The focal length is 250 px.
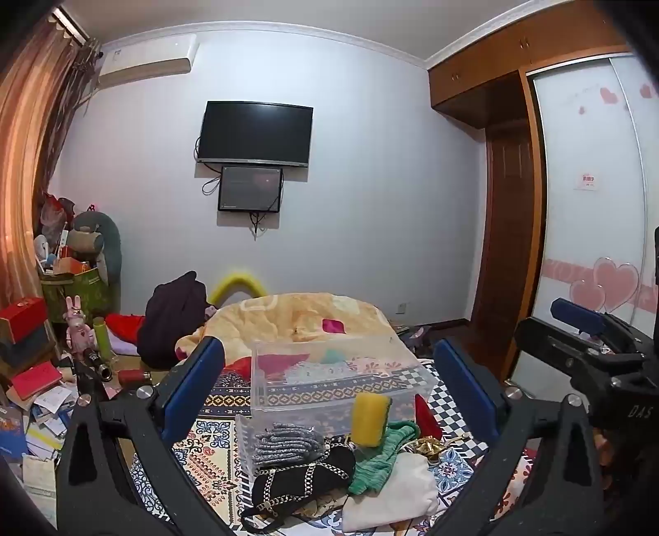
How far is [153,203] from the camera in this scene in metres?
1.350

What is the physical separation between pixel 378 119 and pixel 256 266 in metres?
1.432

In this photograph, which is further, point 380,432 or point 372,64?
point 372,64

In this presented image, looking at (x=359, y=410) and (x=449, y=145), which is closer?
(x=359, y=410)

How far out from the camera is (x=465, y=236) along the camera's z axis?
2143mm

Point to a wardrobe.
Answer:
(589,205)

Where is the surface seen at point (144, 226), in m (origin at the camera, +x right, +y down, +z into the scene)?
(-1.251, -0.270, 1.356)

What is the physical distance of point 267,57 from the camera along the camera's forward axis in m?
1.358

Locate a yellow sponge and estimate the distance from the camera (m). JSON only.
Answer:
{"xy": [370, 418], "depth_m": 0.237}

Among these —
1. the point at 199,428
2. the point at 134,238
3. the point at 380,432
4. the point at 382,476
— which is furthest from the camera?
the point at 134,238

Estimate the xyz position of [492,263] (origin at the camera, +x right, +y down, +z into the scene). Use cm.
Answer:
(152.5, -2.8, 202.9)

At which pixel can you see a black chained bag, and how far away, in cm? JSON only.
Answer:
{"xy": [300, 473], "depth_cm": 18.6}

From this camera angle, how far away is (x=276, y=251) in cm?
166.8

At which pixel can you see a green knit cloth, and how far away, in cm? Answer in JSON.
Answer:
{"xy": [382, 458], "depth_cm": 21.0}

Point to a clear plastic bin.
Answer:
[341,381]

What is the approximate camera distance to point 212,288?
158.1 centimetres

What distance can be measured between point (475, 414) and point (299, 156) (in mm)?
1667

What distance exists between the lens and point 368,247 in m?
1.858

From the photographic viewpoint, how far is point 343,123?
1.628 meters

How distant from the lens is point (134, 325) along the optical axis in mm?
831

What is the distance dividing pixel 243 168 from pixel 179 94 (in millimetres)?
817

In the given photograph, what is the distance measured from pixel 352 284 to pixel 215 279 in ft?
3.245

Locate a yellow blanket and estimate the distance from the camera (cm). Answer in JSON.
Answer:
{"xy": [297, 317], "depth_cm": 91.2}
